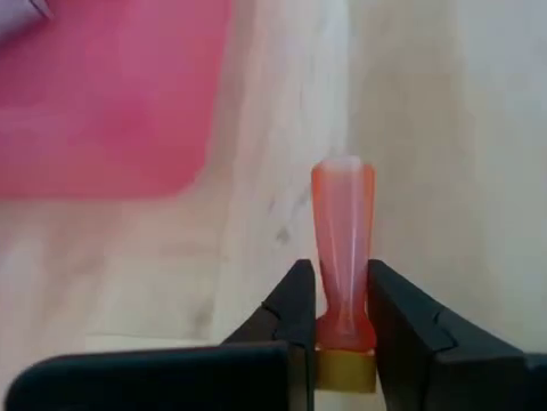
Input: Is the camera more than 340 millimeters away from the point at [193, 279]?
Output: No.
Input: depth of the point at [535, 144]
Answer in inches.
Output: 5.3 inches or so.
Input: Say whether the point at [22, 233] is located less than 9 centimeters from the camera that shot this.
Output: No.
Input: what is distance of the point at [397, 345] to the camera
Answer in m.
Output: Depth: 0.072 meters.
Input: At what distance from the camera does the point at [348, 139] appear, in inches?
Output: The camera is 6.0 inches from the point at [348, 139].
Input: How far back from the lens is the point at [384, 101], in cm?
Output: Somewhere near 15.6 centimeters.
